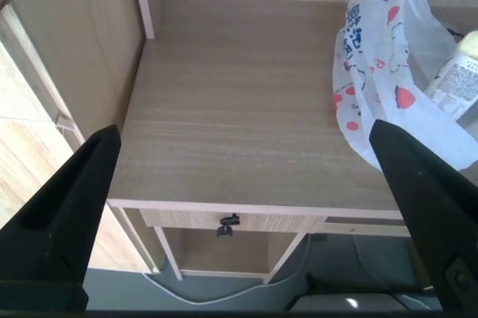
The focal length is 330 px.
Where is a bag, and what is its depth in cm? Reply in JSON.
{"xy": [396, 44], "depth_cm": 42.8}
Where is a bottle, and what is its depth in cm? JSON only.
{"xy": [474, 68], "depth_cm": 37.0}
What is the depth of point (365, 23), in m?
0.486
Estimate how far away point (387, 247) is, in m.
1.131
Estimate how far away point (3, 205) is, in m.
0.604
